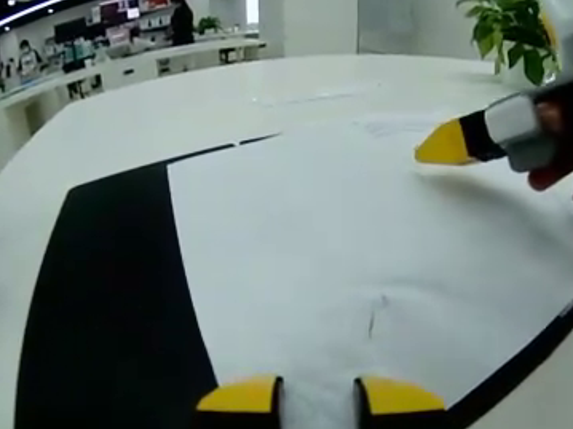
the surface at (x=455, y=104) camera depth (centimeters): 47.7
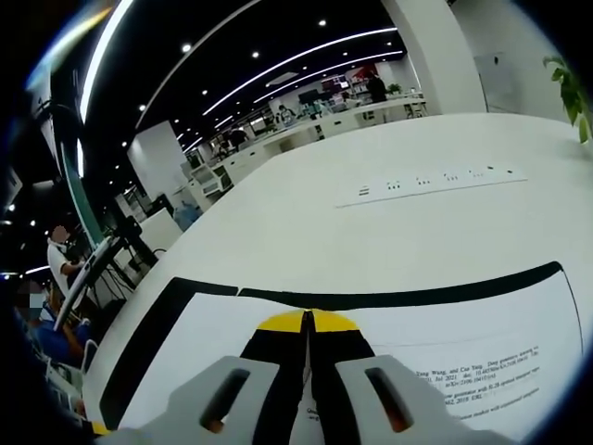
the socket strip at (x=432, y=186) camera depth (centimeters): 19.8
